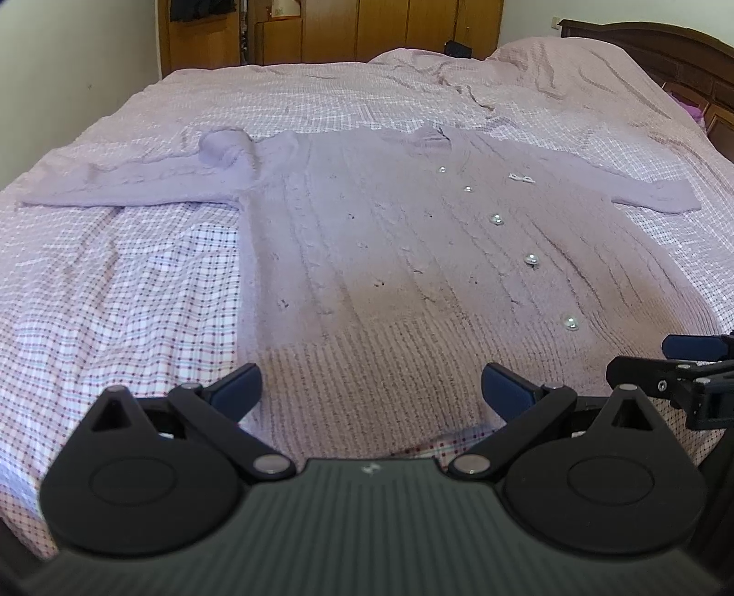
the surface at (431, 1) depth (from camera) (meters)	2.031
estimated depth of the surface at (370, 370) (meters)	0.192
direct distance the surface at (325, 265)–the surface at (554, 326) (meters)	0.180
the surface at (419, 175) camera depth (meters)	0.399
